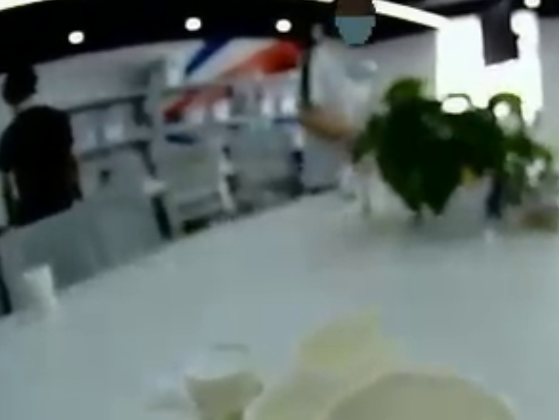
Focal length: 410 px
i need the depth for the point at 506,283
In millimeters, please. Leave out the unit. 487
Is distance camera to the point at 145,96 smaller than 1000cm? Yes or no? Yes
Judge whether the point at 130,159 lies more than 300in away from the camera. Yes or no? No
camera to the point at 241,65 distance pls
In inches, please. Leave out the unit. 219.1
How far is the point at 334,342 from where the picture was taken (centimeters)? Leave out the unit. 29.4
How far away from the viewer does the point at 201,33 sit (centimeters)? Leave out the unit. 521.5
